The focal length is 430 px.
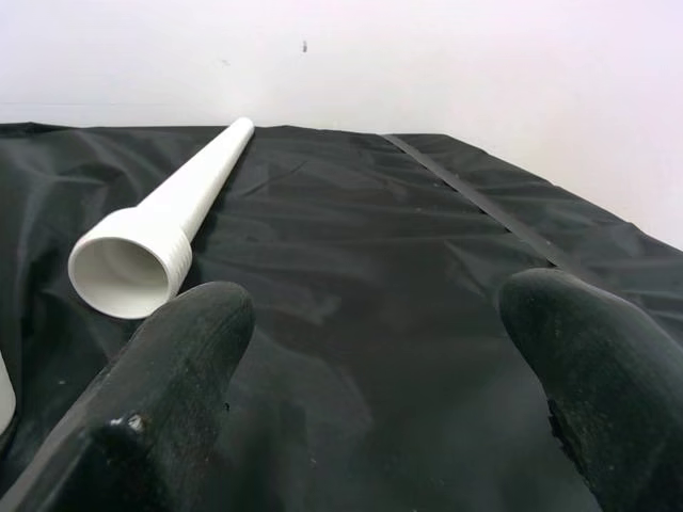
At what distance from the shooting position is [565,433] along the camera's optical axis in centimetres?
7.9

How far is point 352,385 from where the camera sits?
0.568 ft

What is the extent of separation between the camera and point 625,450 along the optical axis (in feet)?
0.207

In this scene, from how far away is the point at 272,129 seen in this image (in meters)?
0.560

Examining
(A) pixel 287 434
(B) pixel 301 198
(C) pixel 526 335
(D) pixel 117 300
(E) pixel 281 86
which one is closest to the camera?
(C) pixel 526 335

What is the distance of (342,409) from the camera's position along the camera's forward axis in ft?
0.534

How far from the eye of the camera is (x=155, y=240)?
20.3 centimetres

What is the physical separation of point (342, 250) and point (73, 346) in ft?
0.509

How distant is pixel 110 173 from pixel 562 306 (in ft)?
1.220

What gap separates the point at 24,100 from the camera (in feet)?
1.654

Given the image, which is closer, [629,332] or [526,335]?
[629,332]

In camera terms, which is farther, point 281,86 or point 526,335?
point 281,86

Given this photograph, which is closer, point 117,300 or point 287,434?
point 287,434

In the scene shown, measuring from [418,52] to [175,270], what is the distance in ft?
1.587

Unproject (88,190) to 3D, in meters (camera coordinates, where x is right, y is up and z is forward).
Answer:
(-0.193, 0.045, 0.319)

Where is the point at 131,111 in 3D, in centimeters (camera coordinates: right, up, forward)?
(-26.6, 17.5, 53.2)

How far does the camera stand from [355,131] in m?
0.597

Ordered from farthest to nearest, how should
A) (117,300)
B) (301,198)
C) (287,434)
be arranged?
(301,198)
(117,300)
(287,434)

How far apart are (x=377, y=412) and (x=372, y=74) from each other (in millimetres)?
503

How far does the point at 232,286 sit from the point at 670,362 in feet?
0.263

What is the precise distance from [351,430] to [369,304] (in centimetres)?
8.3

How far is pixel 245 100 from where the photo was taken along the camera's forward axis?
553 millimetres

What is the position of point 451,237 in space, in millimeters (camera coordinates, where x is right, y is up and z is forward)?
(76, 9, 301)
